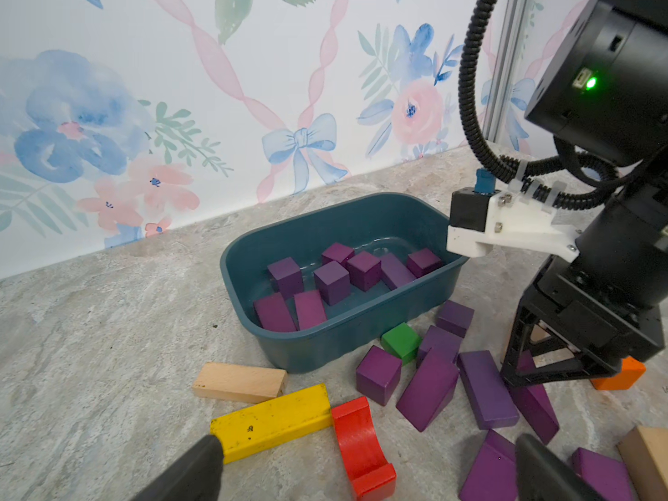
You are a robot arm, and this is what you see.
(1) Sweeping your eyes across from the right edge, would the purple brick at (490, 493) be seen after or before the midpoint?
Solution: before
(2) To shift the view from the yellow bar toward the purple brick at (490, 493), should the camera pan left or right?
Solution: right
